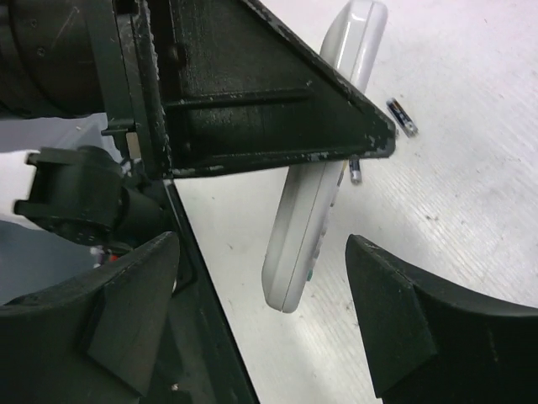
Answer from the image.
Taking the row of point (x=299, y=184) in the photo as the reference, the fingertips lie below it.
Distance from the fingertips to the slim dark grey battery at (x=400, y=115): 22.9 centimetres.
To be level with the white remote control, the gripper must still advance 3.6 centimetres.
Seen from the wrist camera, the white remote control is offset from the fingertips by 3.3 centimetres to the right.
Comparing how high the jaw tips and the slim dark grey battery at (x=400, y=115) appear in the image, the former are lower.
